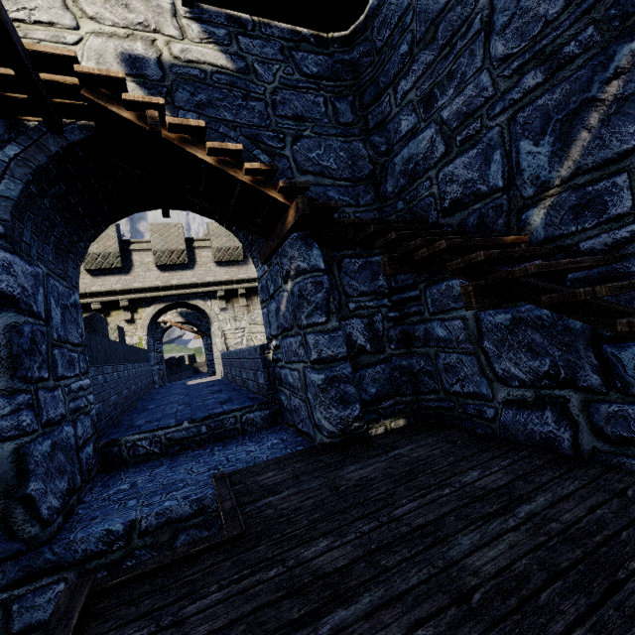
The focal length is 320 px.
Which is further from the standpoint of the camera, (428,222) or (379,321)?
(379,321)

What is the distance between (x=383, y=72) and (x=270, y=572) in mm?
5706

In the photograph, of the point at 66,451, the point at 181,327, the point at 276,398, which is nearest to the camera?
the point at 66,451

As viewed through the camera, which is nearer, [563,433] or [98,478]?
[563,433]

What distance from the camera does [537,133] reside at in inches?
109

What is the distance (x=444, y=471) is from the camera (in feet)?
9.72

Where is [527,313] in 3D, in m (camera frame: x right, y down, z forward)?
(2.02, -0.04, 3.05)

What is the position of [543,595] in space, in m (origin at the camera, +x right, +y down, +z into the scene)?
(1.11, 1.37, 1.56)

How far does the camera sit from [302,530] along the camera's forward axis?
2443 millimetres

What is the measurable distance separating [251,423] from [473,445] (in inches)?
141

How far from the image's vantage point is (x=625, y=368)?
2.42 m

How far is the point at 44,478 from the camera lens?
2961 mm

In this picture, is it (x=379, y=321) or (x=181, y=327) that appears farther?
(x=181, y=327)

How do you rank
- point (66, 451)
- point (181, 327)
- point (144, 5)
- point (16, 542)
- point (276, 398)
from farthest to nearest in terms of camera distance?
point (181, 327) → point (276, 398) → point (144, 5) → point (66, 451) → point (16, 542)

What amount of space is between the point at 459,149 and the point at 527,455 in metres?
3.22

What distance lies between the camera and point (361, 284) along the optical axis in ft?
14.9

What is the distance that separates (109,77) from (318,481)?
13.8 feet

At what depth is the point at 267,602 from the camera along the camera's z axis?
5.98 feet

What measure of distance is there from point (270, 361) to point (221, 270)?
10.4m

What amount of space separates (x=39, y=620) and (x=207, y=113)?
5486 millimetres

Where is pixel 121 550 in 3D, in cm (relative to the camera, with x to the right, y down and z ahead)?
(-192, 228, 311)

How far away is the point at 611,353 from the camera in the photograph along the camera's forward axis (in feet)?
8.17

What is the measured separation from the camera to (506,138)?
301 cm
